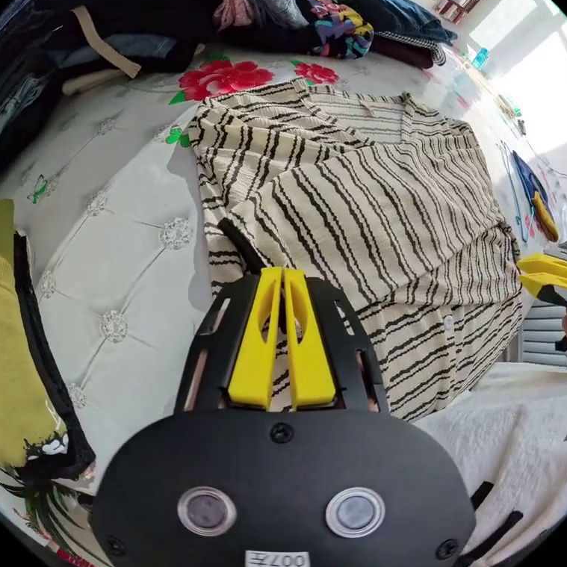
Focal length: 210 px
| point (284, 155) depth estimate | 20.9 centimeters |
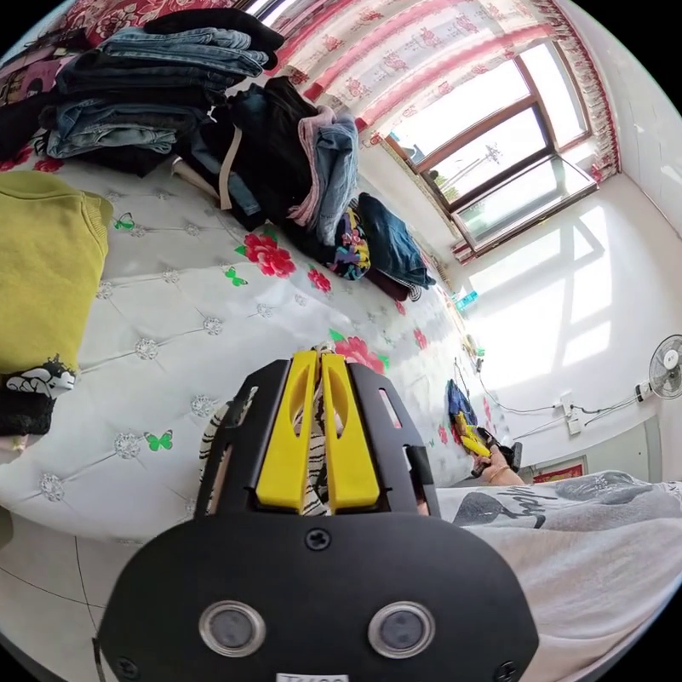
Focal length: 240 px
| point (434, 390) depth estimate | 95.1 centimeters |
